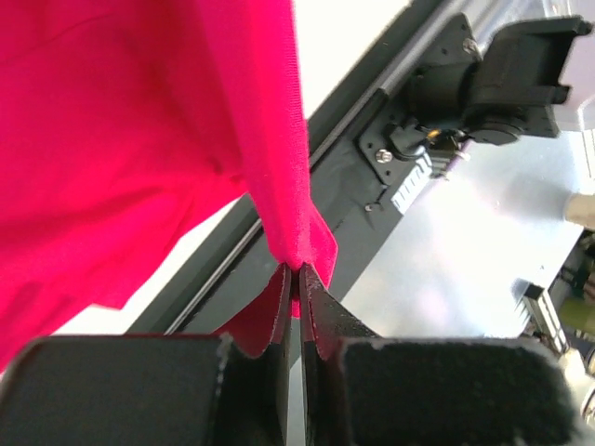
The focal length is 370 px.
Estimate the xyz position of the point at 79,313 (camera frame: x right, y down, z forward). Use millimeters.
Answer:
(-157, 59, 262)

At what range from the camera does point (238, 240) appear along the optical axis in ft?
1.062

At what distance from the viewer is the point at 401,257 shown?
444 mm

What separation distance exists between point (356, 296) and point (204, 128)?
25.1 cm

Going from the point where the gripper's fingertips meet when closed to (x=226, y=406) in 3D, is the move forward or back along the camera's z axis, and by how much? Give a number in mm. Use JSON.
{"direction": "back", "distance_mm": 115}

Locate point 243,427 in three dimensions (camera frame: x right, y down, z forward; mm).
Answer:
(-6, 23, 44)

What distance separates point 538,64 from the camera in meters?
0.271

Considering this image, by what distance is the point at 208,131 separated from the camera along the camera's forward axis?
264 millimetres

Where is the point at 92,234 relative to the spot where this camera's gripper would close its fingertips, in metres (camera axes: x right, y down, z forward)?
(-0.131, -0.015, 0.088)

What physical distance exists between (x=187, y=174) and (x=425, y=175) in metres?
0.280

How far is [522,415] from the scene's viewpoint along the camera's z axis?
3.0 centimetres

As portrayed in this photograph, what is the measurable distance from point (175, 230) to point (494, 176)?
445mm

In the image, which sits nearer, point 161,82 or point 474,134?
point 161,82

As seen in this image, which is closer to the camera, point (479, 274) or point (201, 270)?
point (201, 270)

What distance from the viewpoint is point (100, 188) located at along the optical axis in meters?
0.241

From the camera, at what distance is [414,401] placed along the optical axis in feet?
0.100

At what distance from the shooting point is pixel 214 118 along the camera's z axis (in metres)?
0.259

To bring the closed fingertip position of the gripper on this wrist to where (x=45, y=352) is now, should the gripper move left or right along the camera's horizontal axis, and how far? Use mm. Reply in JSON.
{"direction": "left", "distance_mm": 22}

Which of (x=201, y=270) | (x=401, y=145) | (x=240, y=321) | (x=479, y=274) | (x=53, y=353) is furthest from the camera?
(x=479, y=274)

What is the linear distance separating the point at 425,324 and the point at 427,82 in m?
0.315

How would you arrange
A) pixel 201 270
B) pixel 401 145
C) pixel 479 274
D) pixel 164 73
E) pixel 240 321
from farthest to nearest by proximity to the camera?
pixel 479 274 → pixel 401 145 → pixel 201 270 → pixel 164 73 → pixel 240 321

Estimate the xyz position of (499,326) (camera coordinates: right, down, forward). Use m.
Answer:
(0.349, 0.165, 0.626)

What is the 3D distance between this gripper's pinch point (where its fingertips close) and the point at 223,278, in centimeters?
18.3

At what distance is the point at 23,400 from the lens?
0.031 m

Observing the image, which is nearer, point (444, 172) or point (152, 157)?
point (152, 157)

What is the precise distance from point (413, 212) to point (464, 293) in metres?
0.188

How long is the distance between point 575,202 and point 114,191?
2.451 feet
